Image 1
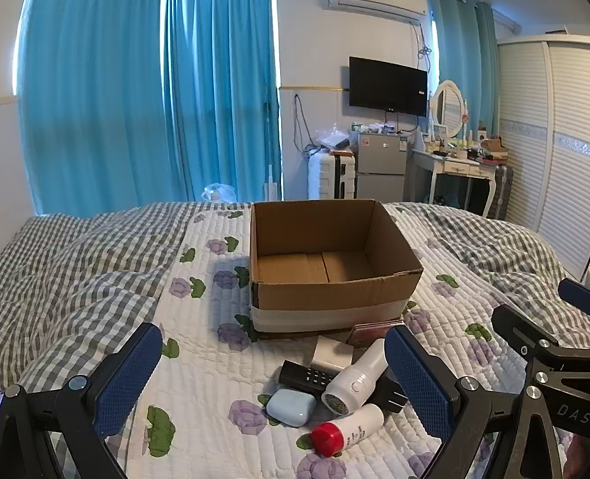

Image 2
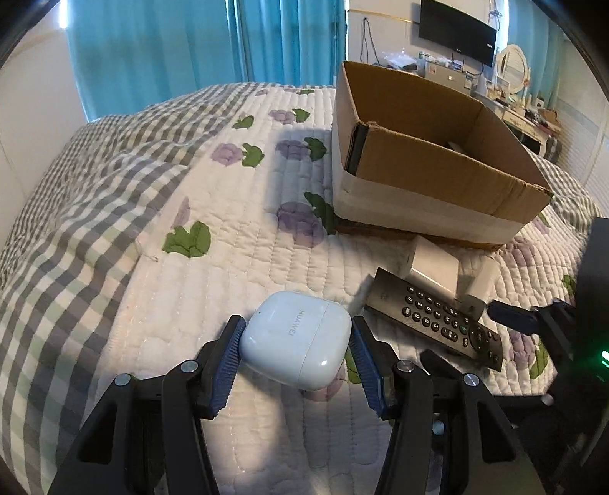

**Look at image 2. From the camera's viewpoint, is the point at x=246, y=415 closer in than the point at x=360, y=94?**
Yes.

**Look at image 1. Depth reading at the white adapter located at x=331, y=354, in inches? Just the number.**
12.3

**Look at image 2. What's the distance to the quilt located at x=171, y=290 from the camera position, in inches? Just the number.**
4.5

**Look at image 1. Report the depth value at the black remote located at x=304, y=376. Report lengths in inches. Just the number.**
11.0

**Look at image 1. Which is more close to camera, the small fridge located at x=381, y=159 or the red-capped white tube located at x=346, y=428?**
red-capped white tube

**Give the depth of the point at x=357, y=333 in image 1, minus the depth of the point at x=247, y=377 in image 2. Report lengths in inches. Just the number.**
7.7

